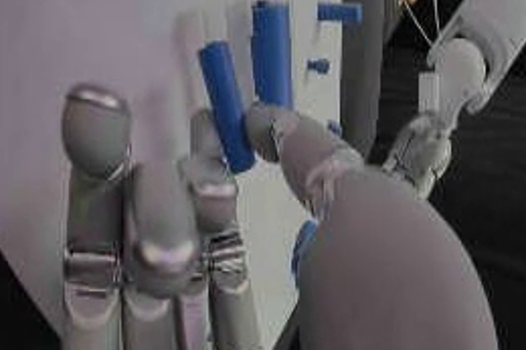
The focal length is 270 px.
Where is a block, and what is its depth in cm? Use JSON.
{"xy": [270, 49], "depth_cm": 14.7}
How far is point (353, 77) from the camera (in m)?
0.417
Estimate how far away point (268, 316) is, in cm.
29.9
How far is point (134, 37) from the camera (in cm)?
10.4
